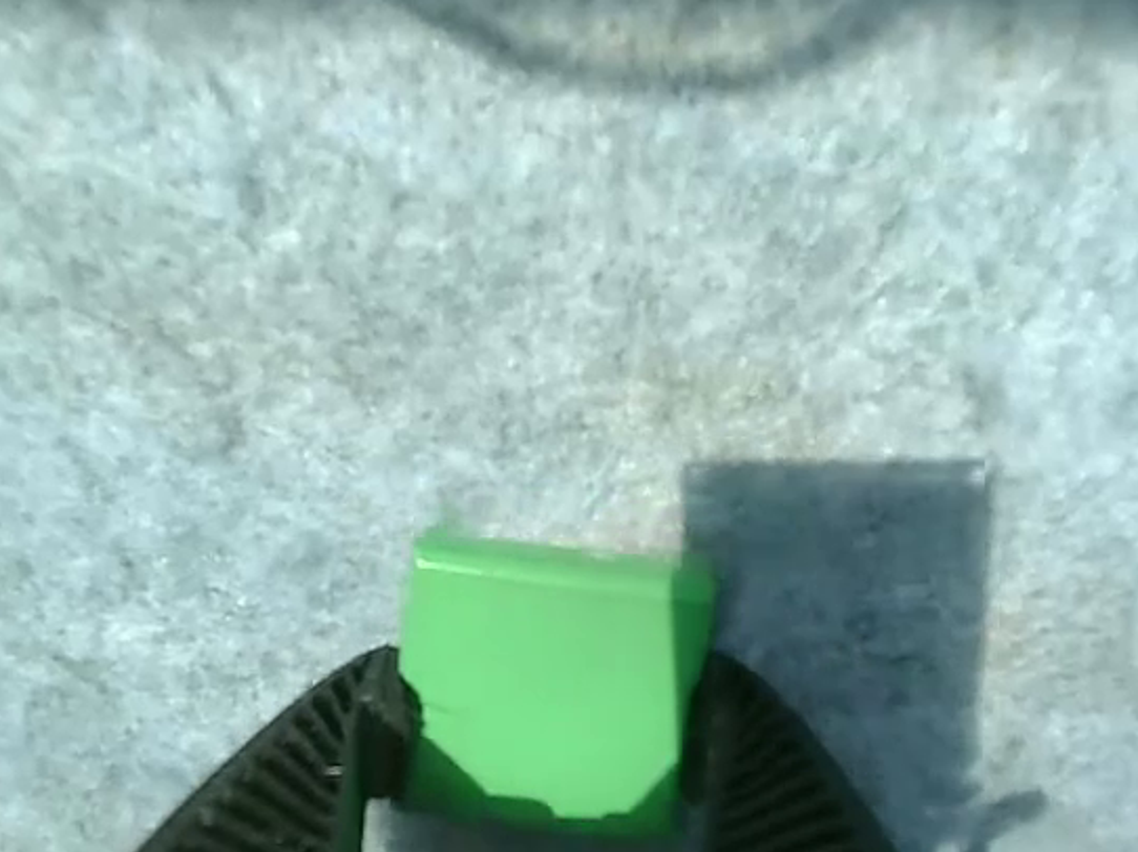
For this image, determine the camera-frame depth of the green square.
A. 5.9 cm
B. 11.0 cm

B

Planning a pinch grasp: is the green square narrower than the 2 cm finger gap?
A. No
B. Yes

A

